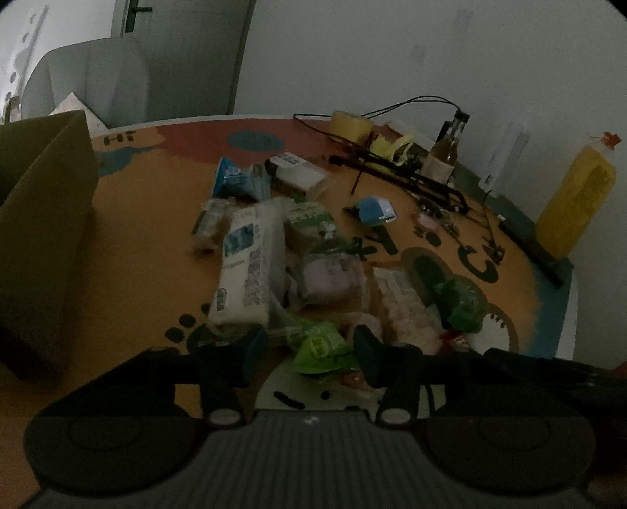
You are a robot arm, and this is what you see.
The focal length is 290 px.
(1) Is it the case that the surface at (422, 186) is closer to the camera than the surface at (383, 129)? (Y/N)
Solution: Y
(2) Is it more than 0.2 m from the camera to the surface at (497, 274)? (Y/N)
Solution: Y
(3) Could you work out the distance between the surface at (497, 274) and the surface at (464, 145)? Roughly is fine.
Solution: 0.53 m
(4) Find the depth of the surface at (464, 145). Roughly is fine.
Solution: 0.68 m
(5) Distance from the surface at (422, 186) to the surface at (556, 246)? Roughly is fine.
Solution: 0.32 m
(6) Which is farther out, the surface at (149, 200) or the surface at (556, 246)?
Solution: the surface at (556, 246)
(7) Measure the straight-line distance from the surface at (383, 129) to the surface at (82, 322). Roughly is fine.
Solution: 0.73 m
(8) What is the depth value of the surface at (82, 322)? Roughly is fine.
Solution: 0.15 m
